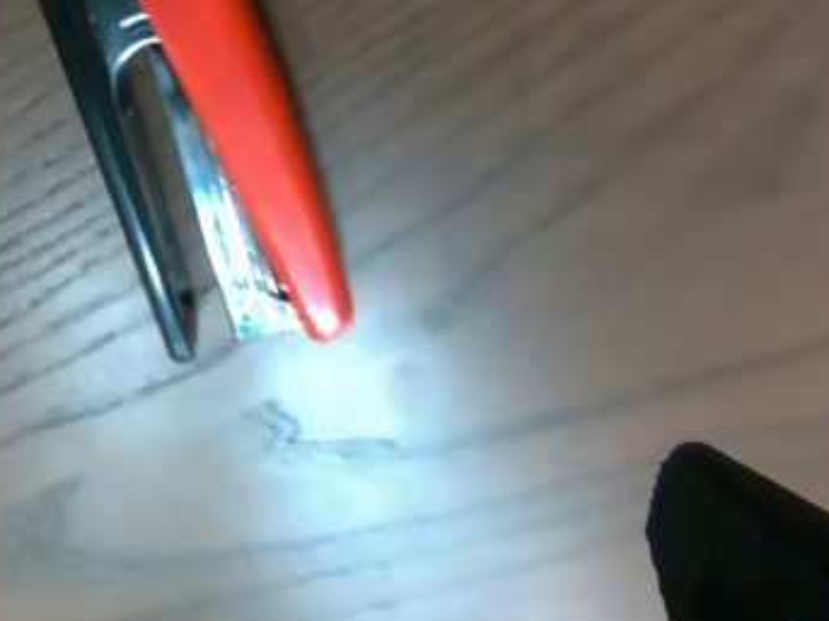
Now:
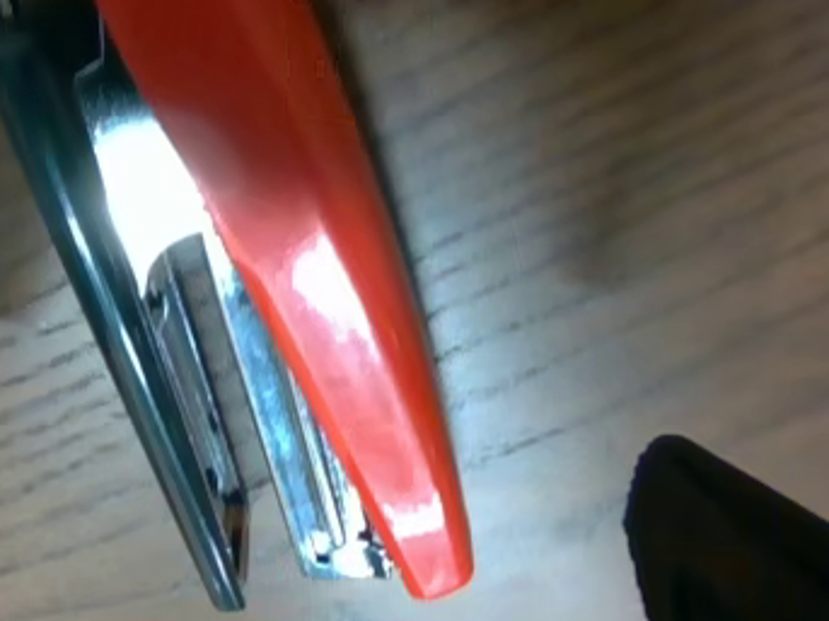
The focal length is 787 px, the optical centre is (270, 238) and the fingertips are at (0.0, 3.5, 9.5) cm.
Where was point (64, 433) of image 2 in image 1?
[61, 251]
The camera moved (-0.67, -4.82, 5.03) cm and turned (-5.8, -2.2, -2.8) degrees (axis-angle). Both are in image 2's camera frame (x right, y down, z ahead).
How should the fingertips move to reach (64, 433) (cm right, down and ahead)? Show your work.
Same point in image 1: (61, 251)
Lens distortion: small
Without the rotation = (61, 251) rotated by (5.8, 2.2, 2.8) degrees = (94, 162)
Disparity in y = 162 - 433 = -271 px
Pixels from centre = 162 - 238 = -76 px
Depth = (focal length * move down - pixels from centre * move ahead) / disparity = (787 * (-4.82) - (-76) * 5.03) / (-271) = (-3793.34 - (-382.28)) / (-271) = -3411.06 / (-271) = 12.6 cm
Right of the camera = (x - centre x) * depth / focal length = (64 - 270) * 12.6 / 787 = -3.3 cm
Down from the camera = (y - centre y) * depth / focal length = (433 - 238) * 12.6 / 787 = 3.1 cm
Offset = (right, down, depth) - fingertips = (-3.3, 3.1, 12.6) - (0.0, 3.5, 9.5) = (-3.3, -0.4, 3.1) cm
Between the fingers? no
